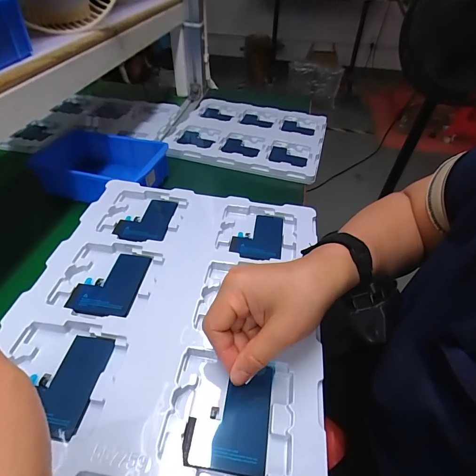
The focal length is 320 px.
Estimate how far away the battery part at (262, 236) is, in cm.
38.8
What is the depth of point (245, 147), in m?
0.709
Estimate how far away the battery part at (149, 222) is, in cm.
39.9
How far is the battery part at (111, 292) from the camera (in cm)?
32.8
